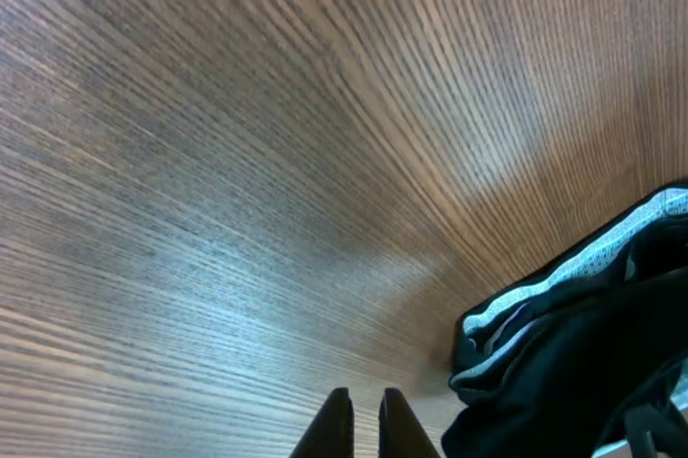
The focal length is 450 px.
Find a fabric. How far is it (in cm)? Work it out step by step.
Position in the image: (623, 327)
Edges: (564, 257), (659, 406)
Apparent span = sqrt((659 - 564)**2 + (406 - 257)**2) = 177 px
Actual span ~ 10.1 cm
Distance = focal length * actual span / apparent span = 450 * 10.1 / 177 = 25.7 cm
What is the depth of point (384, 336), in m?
0.257
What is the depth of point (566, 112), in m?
0.183
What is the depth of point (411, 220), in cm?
19.1
